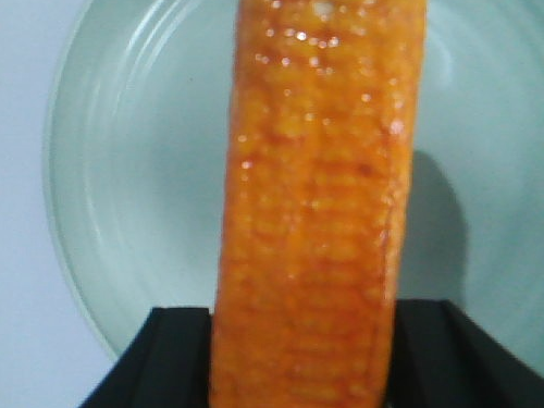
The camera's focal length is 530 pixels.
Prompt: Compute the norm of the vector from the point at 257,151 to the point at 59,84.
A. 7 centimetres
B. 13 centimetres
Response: B. 13 centimetres

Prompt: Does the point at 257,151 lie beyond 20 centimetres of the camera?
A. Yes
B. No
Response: B. No

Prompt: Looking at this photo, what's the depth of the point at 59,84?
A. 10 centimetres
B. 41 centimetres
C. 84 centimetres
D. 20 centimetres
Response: D. 20 centimetres

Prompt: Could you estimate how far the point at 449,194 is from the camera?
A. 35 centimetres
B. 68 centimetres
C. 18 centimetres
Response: C. 18 centimetres

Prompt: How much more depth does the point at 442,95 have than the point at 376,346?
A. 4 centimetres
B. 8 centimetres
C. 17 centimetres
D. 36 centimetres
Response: B. 8 centimetres

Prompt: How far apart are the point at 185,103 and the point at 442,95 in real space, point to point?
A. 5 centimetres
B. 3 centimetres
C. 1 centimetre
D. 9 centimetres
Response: D. 9 centimetres

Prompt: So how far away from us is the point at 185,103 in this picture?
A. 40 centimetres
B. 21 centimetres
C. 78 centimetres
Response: B. 21 centimetres

